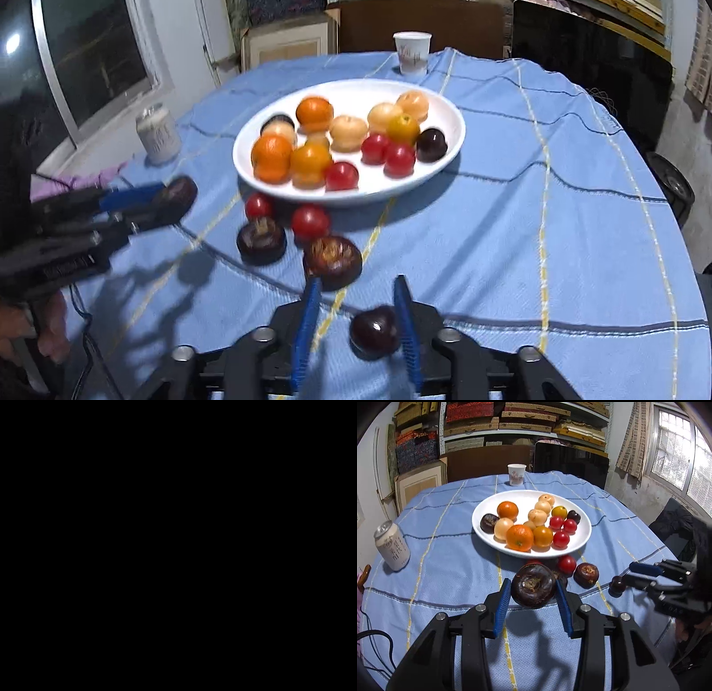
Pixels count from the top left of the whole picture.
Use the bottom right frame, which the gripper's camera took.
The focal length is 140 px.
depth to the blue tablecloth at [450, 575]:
193 millimetres.
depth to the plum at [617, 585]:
184 millimetres.
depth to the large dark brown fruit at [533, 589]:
111 millimetres.
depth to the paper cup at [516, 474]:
461 millimetres.
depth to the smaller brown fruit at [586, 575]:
199 millimetres.
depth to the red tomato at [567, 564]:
207 millimetres.
